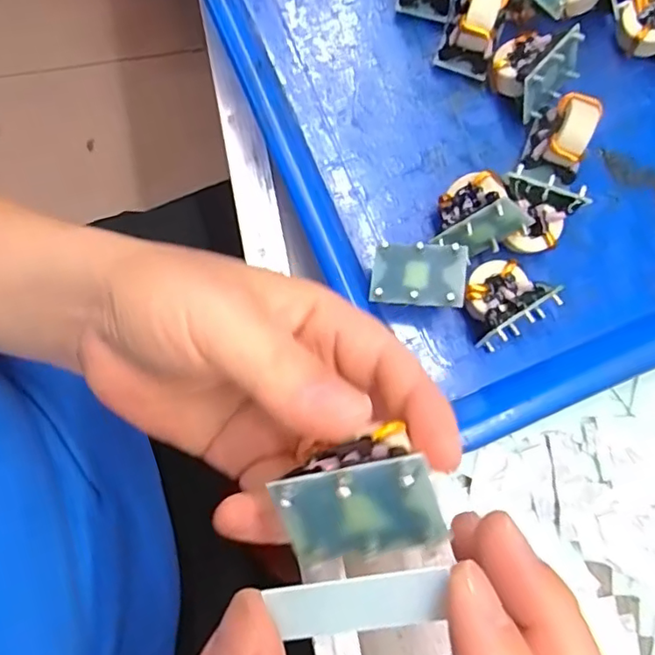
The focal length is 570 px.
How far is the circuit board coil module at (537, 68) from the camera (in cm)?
26.8
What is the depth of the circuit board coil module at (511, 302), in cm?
25.4
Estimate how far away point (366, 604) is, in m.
0.114
